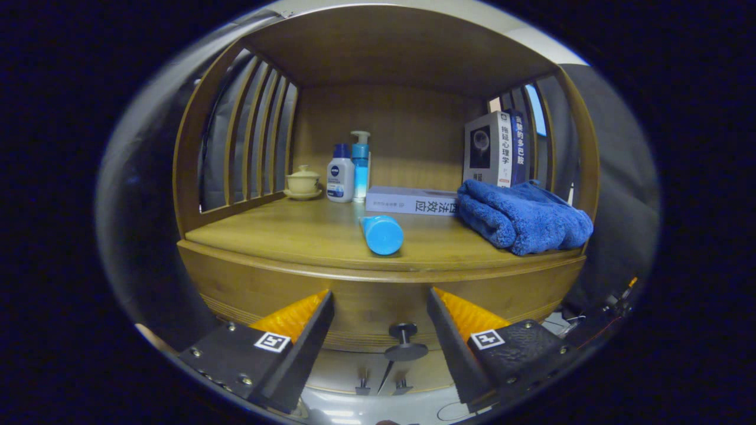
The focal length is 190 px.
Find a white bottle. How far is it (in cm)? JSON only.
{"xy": [341, 175], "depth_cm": 37.2}
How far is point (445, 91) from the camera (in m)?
0.402
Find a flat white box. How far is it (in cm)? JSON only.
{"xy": [411, 200], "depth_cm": 32.0}
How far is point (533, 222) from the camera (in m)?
0.149
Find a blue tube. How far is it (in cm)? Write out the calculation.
Pixel: (382, 234)
Endpoints: (365, 239), (402, 230)
Size in the image = √((402 − 365)² + (239 − 230)²) = 38 px
Real size ≈ 3.1 cm
Depth = focal length × real size / size in the image = 190 × 3.1 / 38 = 15.5 cm
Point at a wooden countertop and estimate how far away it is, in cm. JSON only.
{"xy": [283, 233], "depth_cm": 19.7}
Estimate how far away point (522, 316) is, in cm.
16.2
